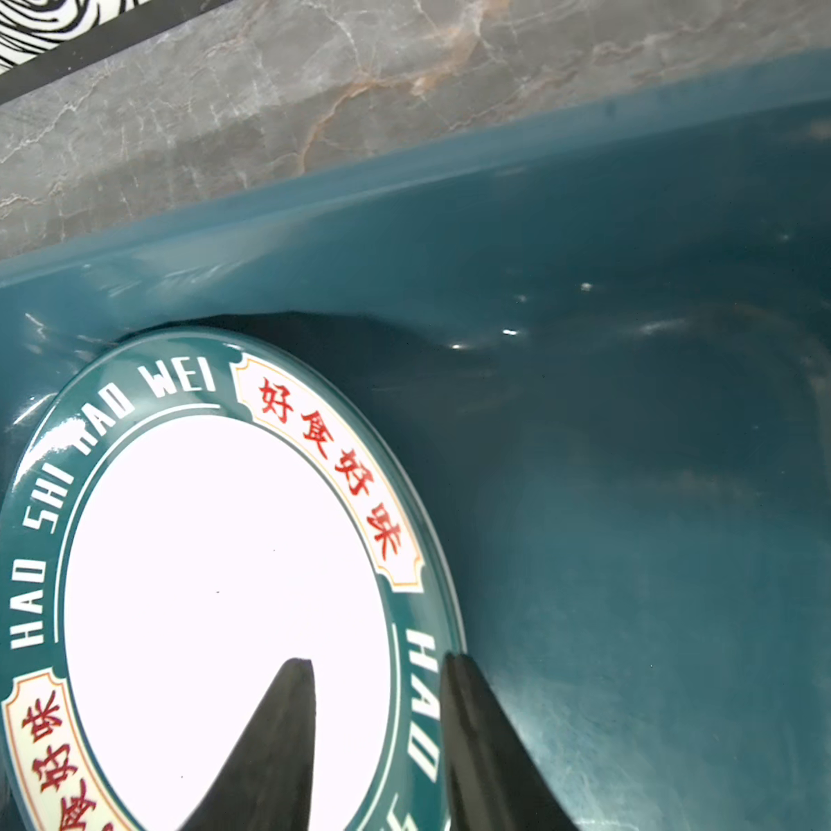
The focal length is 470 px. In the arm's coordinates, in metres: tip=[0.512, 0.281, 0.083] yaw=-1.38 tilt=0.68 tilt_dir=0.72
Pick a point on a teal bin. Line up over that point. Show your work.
Teal bin: at (678, 321)
Spot straight below the gripper: (414, 625)
Offset right in the picture: about 0.071 m
Offset up in the picture: about 0.077 m
Picture right, in the arm's axes = (cos(yaw), sin(yaw)) = (cos(-1.38), sin(-1.38)) = (0.190, -0.982)
Picture up, in the arm's axes = (-sin(yaw), cos(yaw)) = (0.982, 0.190)
Move = offset right * picture right + offset up * picture up = 0.071 * (0.190, -0.982) + 0.077 * (0.982, 0.190) = (0.089, -0.055) m
Target = tip + move = (0.512, 0.281) + (0.089, -0.055) = (0.601, 0.226) m
Distance to move = sqrt(0.089^2 + (-0.055)^2) = 0.105 m
Lined up before moving (within 0.02 m)? 0.105 >= 0.02, so no
